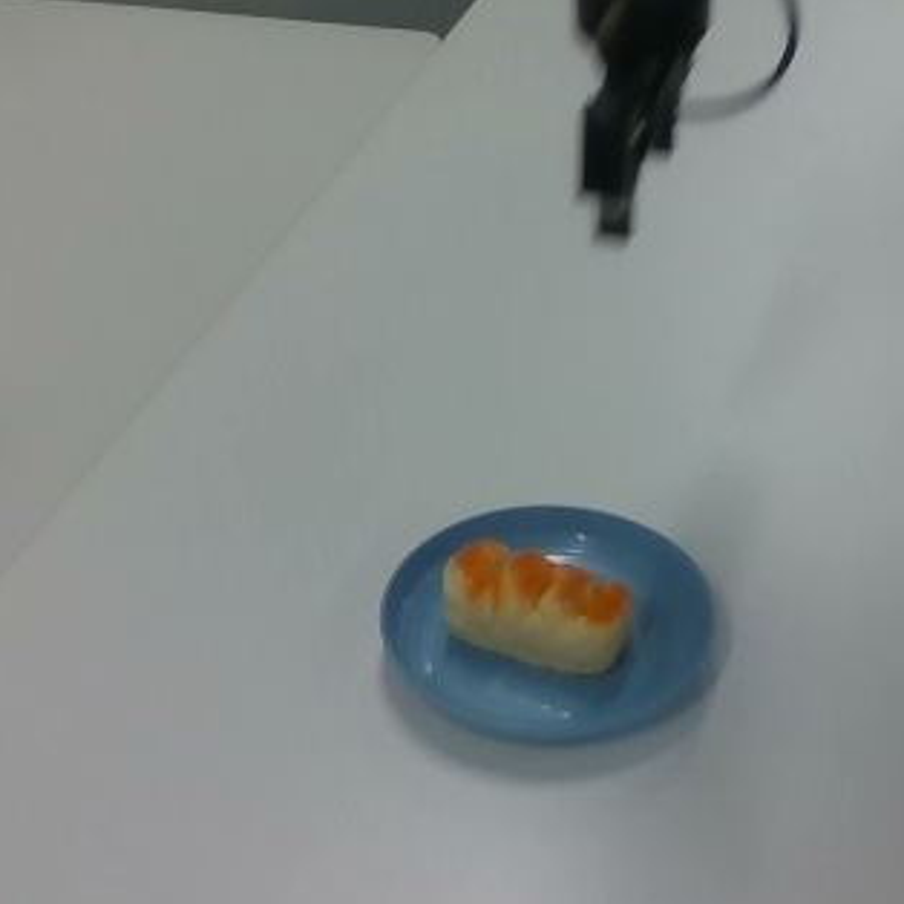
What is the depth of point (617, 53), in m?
0.94
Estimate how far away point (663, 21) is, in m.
0.92
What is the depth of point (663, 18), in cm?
91.9
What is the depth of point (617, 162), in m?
0.94
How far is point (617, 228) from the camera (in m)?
0.99
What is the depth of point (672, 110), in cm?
104.8
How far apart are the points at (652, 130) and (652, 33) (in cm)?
6.3
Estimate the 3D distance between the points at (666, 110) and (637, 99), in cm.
10.4
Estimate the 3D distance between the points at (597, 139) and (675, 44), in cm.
6.4
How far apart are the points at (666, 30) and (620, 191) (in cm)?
8.9
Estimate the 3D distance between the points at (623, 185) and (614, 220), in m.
0.04
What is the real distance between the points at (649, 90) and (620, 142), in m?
0.05
